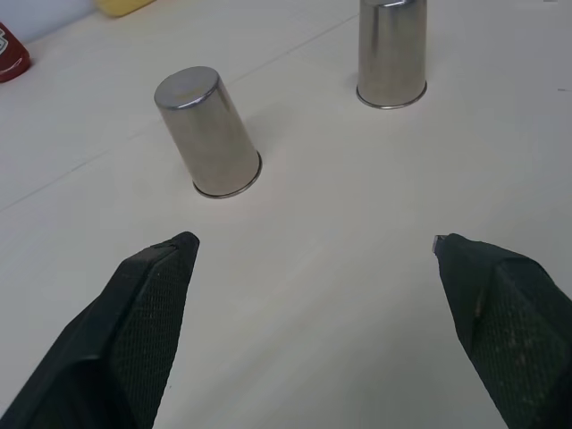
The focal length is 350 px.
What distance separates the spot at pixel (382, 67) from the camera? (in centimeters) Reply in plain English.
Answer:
That's 25.3 centimetres.
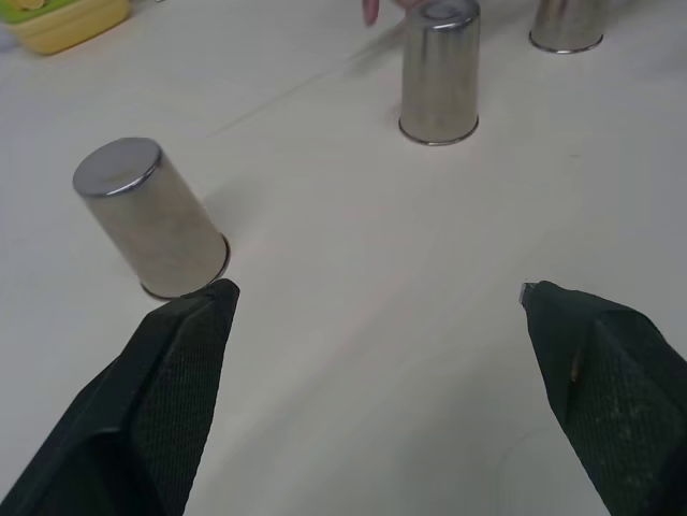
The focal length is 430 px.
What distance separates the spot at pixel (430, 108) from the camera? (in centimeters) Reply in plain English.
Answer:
That's 27.8 centimetres.
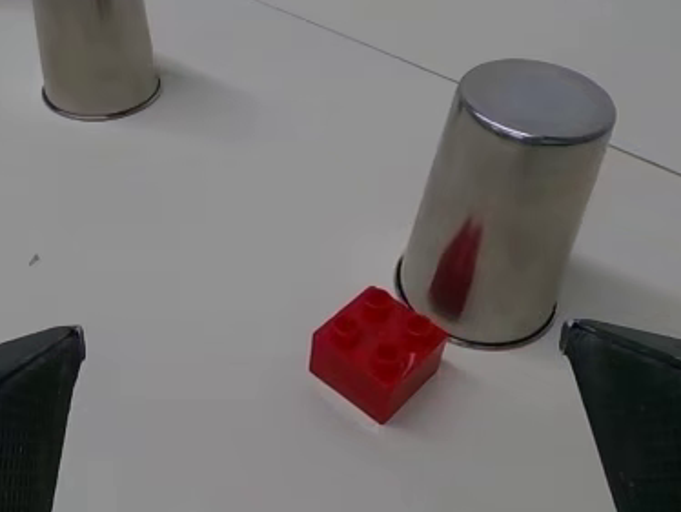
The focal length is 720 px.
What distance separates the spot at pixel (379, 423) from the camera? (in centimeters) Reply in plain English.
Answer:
That's 20.6 centimetres.
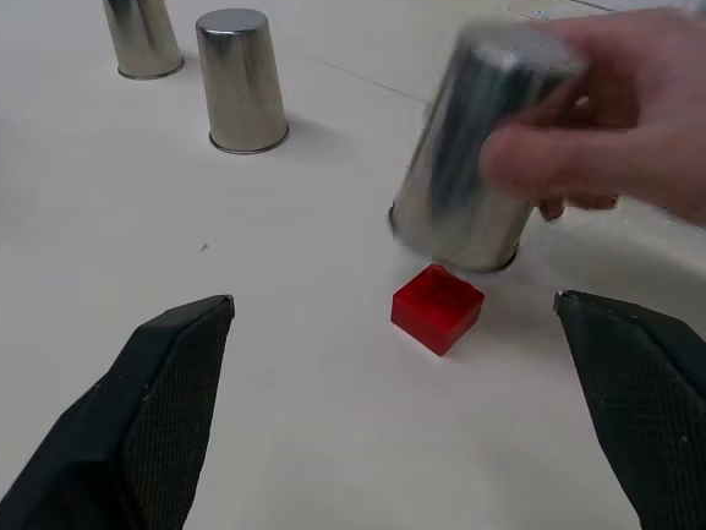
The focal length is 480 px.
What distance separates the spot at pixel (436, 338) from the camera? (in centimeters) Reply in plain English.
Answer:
That's 20.1 centimetres.
